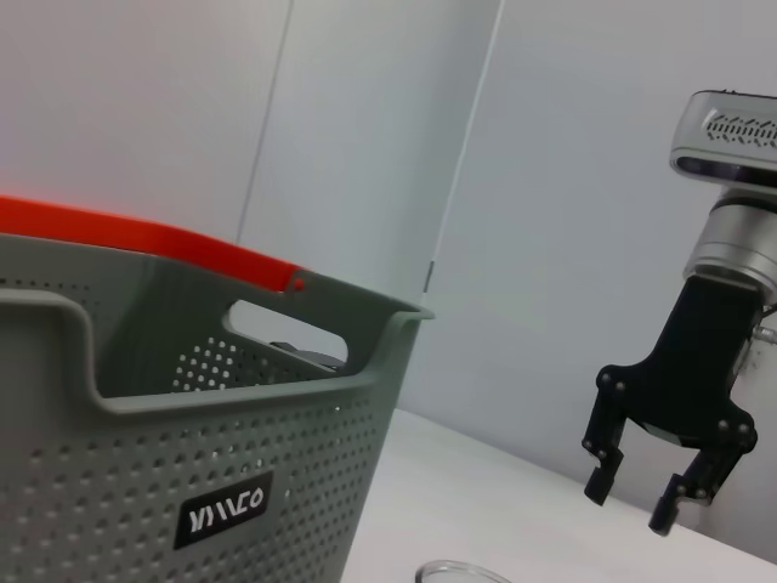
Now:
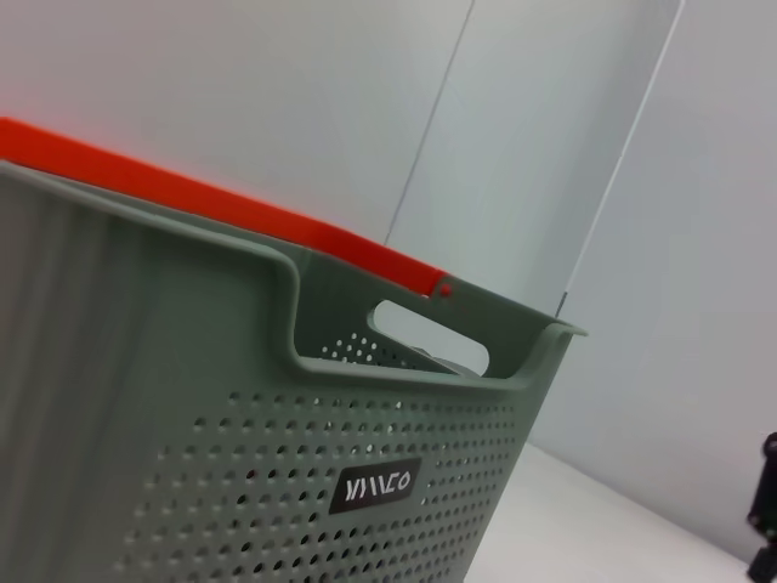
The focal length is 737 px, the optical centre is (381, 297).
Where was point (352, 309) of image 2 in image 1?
[206, 313]
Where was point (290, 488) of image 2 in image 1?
[124, 534]
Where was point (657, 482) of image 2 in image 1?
[533, 434]
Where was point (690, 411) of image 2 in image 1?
[556, 363]
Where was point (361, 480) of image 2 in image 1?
[206, 508]
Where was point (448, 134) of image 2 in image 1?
[290, 120]
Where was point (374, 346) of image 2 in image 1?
[233, 349]
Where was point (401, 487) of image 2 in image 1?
[254, 505]
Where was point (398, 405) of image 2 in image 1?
[237, 424]
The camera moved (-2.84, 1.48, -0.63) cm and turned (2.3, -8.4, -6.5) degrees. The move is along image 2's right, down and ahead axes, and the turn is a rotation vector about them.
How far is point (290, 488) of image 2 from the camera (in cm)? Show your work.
In image 1: (124, 534)
Lens distortion: small
With the camera's turn undone = (124, 534) rotated by (-2.3, 8.4, 6.5) degrees = (212, 533)
Parallax in x = 212 - 290 = -78 px
Pixels from centre = 212 - 381 = -169 px
Depth = (focal length · move right - pixels from centre · move ahead) / parallax = (737 · (-2.84) - (-169) · (-0.63)) / (-78) = (-2093.08 - 106.47) / (-78) = -2199.55 / (-78) = 28.2 cm
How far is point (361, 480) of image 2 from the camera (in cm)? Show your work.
In image 1: (206, 508)
Lens distortion: small
With the camera's turn undone = (206, 508) rotated by (-2.3, 8.4, 6.5) degrees = (292, 520)
Parallax in x = 292 - 361 = -69 px
Pixels from centre = 292 - 381 = -89 px
Depth = (focal length · move right - pixels from centre · move ahead) / parallax = (737 · (-2.84) - (-89) · (-0.63)) / (-69) = (-2093.08 - 56.07) / (-69) = -2149.15 / (-69) = 31.1 cm
